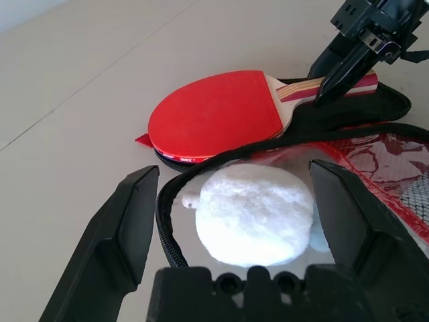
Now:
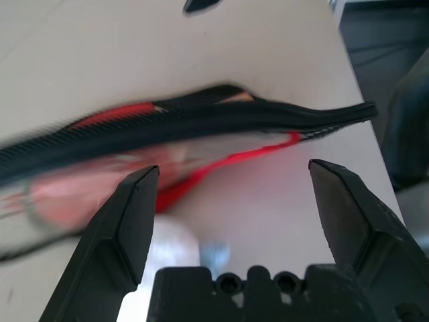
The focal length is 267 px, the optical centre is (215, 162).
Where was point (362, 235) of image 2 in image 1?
on the gripper
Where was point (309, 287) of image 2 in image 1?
on the gripper
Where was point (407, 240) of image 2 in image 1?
on the gripper
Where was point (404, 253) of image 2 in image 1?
on the gripper
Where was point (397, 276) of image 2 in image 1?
on the gripper
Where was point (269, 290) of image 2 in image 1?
on the gripper
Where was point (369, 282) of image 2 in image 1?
on the gripper
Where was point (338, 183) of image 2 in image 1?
on the gripper
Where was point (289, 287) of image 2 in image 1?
on the gripper
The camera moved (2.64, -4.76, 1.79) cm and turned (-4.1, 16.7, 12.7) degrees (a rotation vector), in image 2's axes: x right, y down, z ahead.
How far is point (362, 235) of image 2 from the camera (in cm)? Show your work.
Same point in image 1: it moves with the camera, so can't triangulate
Depth ≈ 8.2 cm
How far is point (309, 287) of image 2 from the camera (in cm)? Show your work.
Same point in image 1: it moves with the camera, so can't triangulate
Depth ≈ 6.1 cm
